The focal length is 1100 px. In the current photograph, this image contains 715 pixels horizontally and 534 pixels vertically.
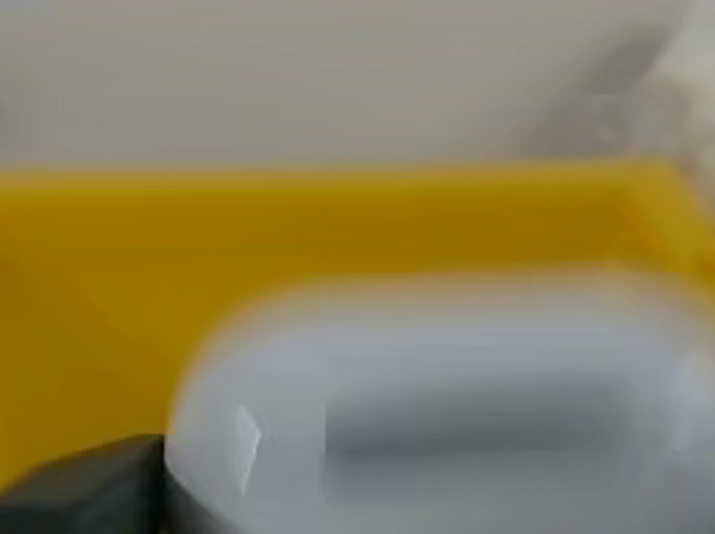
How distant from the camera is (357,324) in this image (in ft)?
0.301

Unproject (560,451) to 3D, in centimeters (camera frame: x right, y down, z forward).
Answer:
(1.6, 1.5, 8.6)

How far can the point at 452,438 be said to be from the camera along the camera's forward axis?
0.087 metres

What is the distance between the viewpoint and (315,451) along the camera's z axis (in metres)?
0.088

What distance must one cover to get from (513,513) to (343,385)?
17 millimetres

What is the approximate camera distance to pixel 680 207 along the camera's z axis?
193mm

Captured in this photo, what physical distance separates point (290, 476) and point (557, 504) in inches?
0.85

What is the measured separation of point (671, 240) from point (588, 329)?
10.2 centimetres

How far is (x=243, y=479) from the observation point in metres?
0.089

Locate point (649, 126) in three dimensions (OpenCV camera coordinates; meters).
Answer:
(0.099, -0.047, 0.375)

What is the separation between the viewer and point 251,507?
88mm

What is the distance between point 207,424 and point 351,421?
13mm

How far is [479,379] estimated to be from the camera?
3.44 inches

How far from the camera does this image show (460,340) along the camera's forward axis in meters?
0.089
